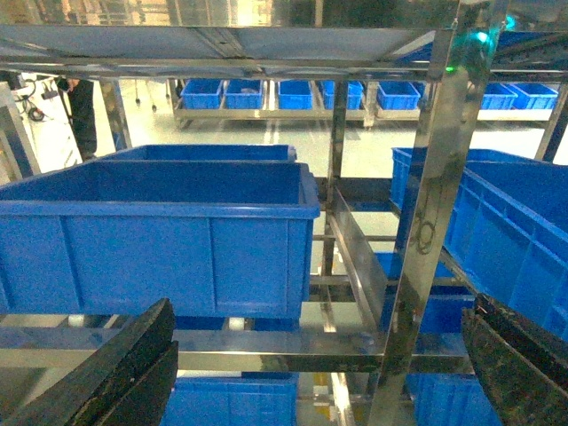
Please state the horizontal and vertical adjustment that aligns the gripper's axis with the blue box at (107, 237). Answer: 24.6 centimeters to the left, 18.3 centimeters down
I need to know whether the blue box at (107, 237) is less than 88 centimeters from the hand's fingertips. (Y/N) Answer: Y
